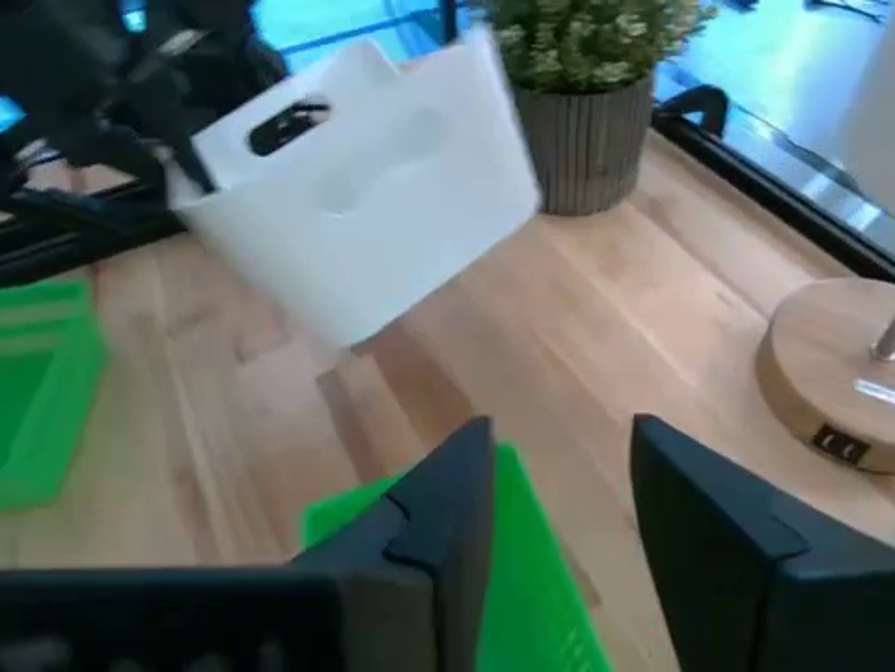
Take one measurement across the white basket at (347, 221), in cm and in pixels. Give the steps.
Actual span ≈ 13.5 cm
Opposite edges: (236, 269), (503, 78)
Apparent span = √((503 - 236)² + (269 - 78)²) = 328 px
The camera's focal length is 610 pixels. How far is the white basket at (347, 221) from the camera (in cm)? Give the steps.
Depth = focal length × actual span / apparent span = 610 × 13.5 / 328 = 25.1 cm
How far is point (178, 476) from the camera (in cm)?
38.1
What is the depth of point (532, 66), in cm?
42.7
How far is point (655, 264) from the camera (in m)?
0.497
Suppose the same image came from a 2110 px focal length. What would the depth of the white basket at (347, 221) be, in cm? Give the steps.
Depth = focal length × actual span / apparent span = 2110 × 13.5 / 328 = 86.8 cm
